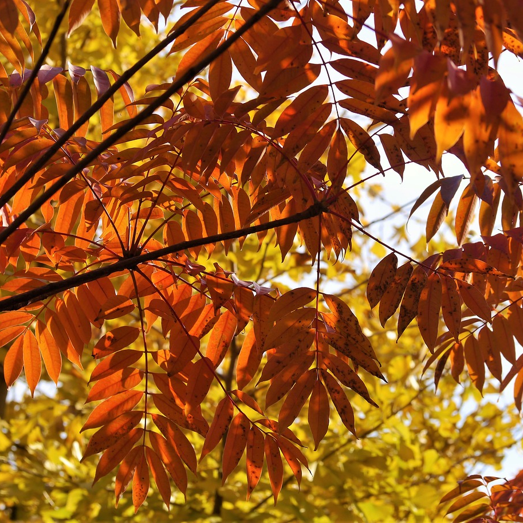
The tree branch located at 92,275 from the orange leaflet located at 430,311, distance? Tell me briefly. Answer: It comes to 35.9 centimeters.
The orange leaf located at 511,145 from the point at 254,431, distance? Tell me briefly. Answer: I'd say 44.2 centimeters.
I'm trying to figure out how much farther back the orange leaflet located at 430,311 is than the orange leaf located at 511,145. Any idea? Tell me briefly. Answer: The orange leaflet located at 430,311 sits 23.1 centimeters further back.
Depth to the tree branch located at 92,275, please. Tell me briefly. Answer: Somewhere near 78.9 centimeters.
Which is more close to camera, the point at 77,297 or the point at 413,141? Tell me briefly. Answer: The point at 413,141 is closer.
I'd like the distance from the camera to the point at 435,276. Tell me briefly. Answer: Depth: 91.5 centimeters.
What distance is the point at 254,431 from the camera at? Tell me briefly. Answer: The camera is 93.2 centimeters from the point at 254,431.
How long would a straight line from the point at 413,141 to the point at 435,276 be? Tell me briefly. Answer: About 17.1 centimeters, straight-line.
